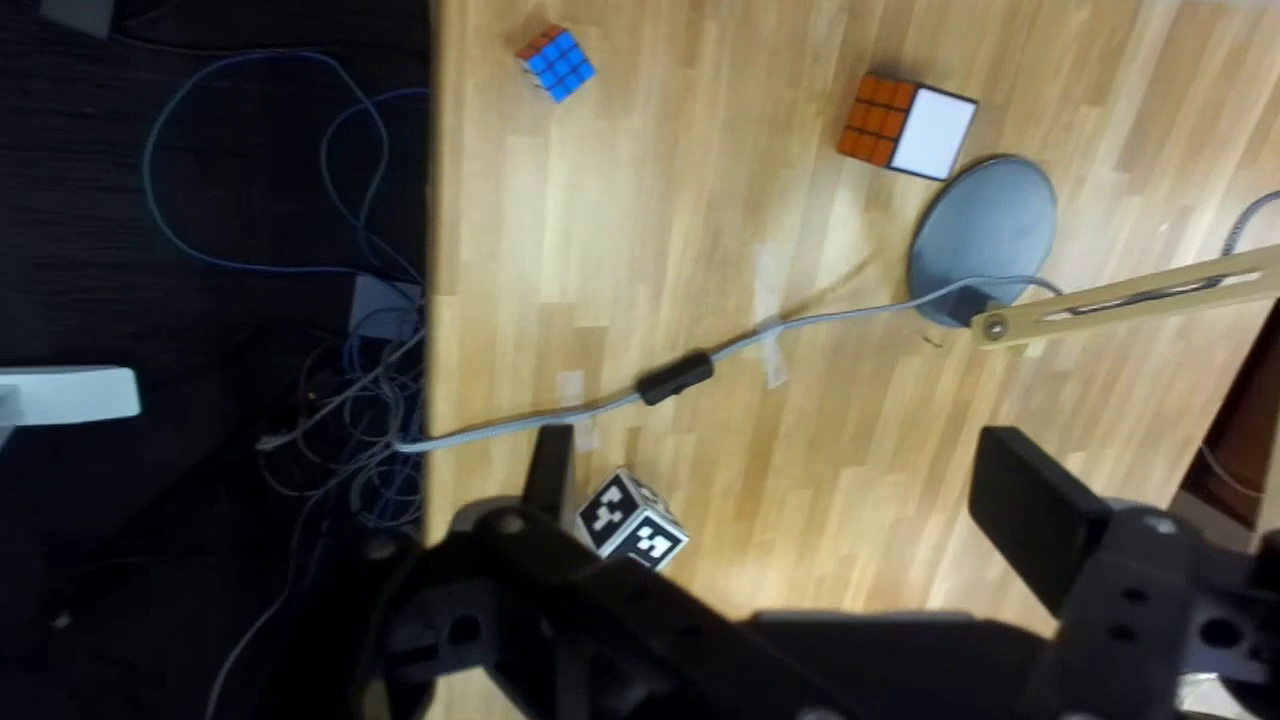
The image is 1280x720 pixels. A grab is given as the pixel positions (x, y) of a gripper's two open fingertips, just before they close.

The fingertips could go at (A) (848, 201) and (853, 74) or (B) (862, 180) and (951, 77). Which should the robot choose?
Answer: B

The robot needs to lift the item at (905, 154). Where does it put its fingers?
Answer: [[884, 176], [922, 75]]

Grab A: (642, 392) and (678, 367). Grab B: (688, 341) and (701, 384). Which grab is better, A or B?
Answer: B

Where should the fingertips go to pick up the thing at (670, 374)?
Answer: [[645, 347], [695, 396]]

